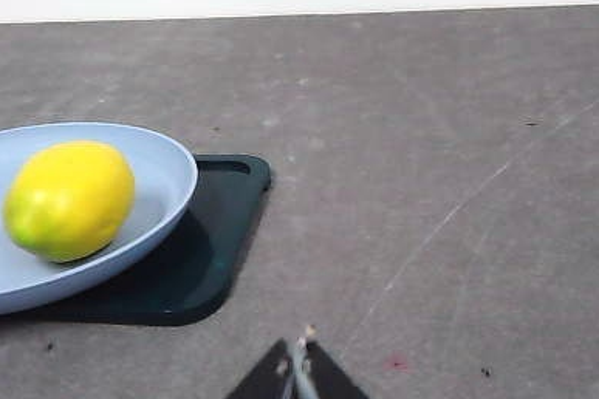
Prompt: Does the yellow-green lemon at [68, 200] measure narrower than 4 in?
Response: yes

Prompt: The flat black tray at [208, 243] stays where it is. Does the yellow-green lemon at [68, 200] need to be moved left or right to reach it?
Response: right

